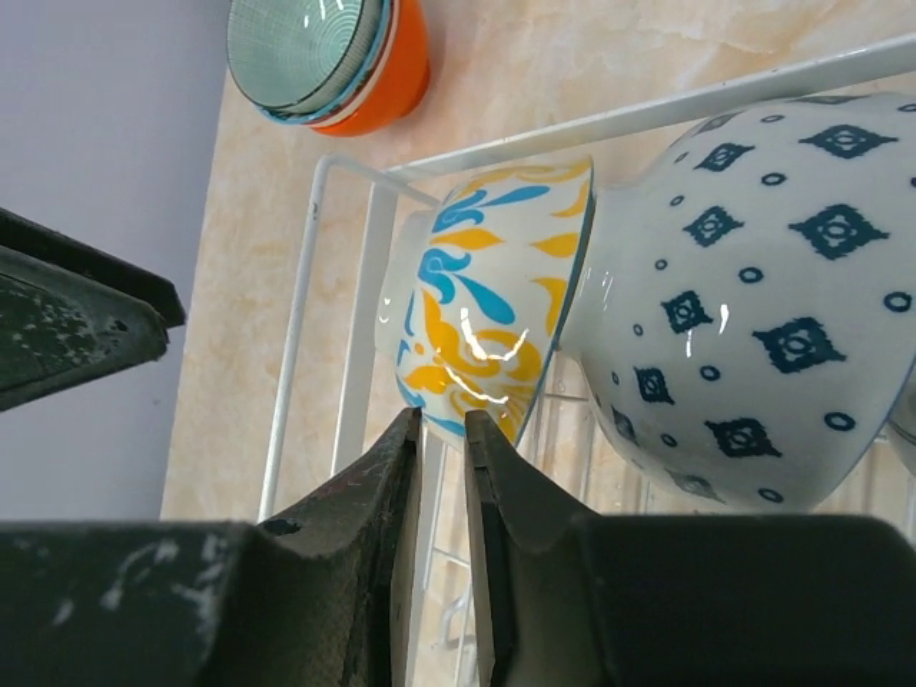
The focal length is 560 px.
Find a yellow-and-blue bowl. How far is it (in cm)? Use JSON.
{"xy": [487, 322], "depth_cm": 15.7}
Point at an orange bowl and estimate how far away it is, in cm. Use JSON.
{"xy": [385, 72], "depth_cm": 33.2}
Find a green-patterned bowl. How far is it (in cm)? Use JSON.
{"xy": [308, 50], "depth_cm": 36.6}
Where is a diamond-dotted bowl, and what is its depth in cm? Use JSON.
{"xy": [743, 314], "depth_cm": 10.7}
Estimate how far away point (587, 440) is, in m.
0.278
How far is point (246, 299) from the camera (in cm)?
53.2
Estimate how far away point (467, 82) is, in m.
0.365
